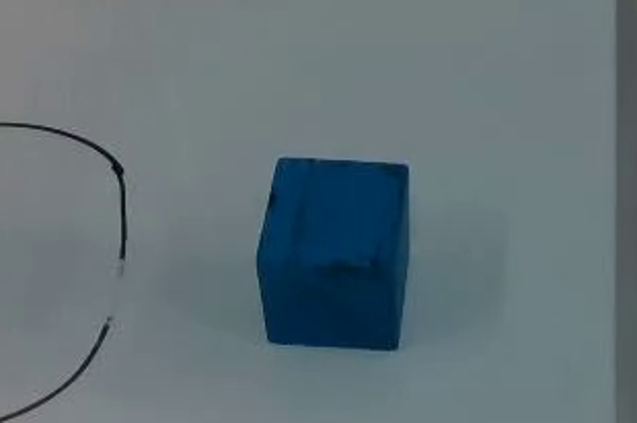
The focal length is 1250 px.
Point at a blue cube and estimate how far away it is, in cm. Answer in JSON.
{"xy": [333, 241], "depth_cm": 42.2}
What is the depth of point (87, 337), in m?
0.465
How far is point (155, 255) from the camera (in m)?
0.489
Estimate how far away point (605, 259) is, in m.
0.479
